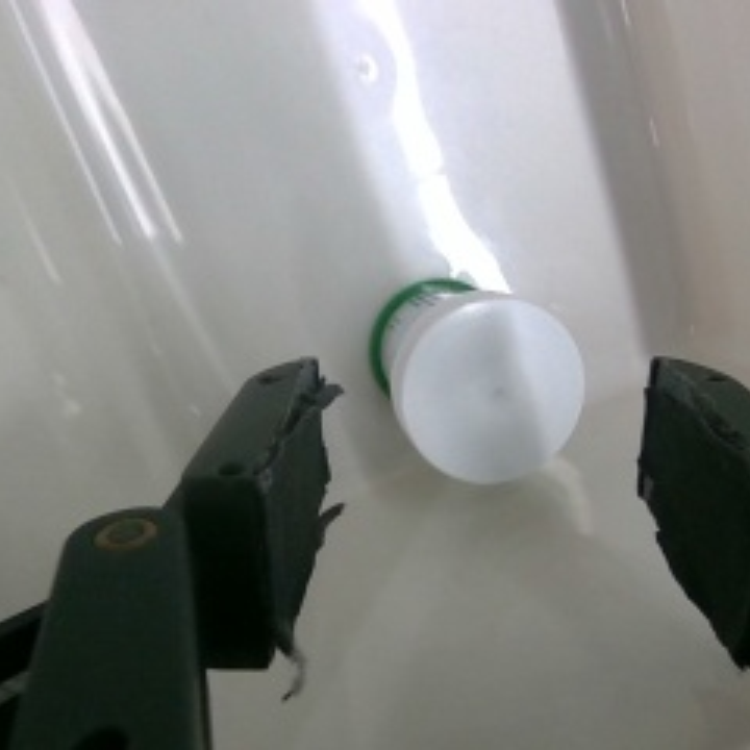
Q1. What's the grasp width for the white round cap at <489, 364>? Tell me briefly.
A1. About 4.1 cm across.

